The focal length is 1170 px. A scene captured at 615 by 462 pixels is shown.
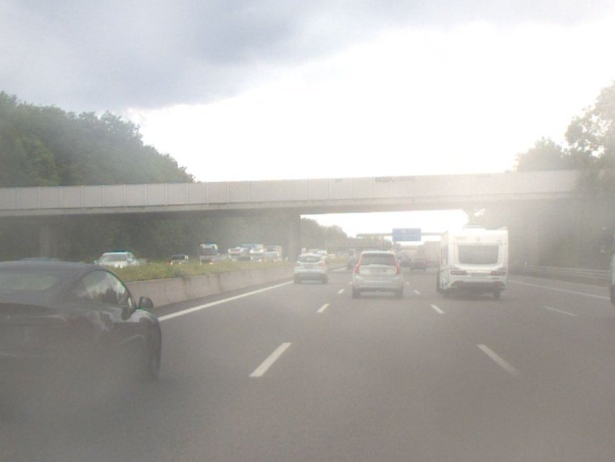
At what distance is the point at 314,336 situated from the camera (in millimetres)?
22169

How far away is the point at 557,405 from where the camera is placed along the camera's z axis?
472 inches

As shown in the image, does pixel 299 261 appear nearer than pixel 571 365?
No

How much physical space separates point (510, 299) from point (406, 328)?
1841cm

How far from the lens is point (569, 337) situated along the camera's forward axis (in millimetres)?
22077

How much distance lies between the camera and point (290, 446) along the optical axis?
30.7 ft

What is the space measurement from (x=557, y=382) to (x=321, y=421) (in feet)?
13.7

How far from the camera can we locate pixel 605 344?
20.1 metres

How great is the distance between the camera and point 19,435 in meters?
9.68

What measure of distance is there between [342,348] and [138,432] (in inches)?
364

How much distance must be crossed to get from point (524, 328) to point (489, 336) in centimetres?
256

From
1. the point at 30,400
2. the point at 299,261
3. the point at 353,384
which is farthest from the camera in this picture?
the point at 299,261

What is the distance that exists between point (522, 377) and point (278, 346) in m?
5.97

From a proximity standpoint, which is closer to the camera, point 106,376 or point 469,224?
point 106,376

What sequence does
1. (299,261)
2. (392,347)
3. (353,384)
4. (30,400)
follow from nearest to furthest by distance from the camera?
(30,400), (353,384), (392,347), (299,261)

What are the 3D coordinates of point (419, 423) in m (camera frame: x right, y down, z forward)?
(1.01, 1.66, 10.53)

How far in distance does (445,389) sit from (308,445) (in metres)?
4.35

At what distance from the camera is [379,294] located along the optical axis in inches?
1675

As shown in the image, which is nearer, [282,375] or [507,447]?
[507,447]

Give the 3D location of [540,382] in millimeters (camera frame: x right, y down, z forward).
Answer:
(2849, 1763, 14113)

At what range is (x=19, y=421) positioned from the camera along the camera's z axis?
9681 millimetres

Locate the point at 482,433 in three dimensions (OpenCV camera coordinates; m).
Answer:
(1.54, 1.70, 10.20)

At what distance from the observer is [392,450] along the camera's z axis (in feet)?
29.7
